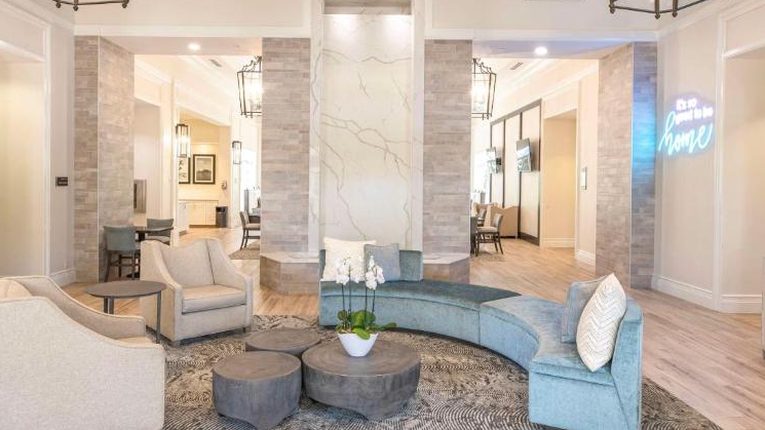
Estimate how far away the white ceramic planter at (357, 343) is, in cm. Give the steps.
Edge pixels: (337, 337), (377, 338)
True size ≈ 25.8 cm
Size in the image = √((377 − 337)² + (338 − 337)²) = 40 px
Focal length ≈ 530 px
Depth = focal length × true size ÷ size in the image = 530 × 25.8 ÷ 40 = 341.9 cm
